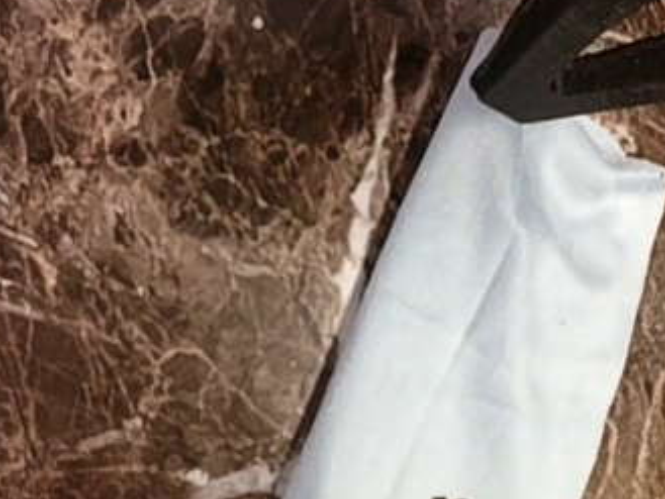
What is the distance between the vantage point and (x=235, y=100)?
14.6 centimetres

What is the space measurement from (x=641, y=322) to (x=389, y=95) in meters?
0.088

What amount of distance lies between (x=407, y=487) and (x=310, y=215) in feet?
0.205

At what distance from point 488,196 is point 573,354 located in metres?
0.044

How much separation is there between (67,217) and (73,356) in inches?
1.10

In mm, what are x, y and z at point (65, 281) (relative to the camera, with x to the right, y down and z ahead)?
(-53, 7, 131)

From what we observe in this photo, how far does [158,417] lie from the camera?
0.132m

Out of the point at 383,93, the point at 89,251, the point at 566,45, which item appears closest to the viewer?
the point at 566,45

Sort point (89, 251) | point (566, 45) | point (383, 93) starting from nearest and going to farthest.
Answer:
point (566, 45)
point (89, 251)
point (383, 93)

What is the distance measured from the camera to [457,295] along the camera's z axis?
0.151m

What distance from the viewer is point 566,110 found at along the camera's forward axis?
13.0cm

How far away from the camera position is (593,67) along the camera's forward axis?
0.402 feet

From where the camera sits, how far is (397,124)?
0.514 feet

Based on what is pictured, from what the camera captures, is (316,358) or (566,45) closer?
(566,45)

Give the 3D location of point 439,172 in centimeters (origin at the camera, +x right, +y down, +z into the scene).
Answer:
(2.4, -1.7, 15.1)

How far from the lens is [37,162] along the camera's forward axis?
5.21 inches

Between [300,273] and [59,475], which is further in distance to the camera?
[300,273]

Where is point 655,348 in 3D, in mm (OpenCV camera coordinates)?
(85, 28, 168)

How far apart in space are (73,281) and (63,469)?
0.038 metres

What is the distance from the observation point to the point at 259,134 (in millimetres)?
147

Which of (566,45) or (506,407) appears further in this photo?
(506,407)

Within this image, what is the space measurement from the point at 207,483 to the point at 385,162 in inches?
3.11

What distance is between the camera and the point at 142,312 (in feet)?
0.441
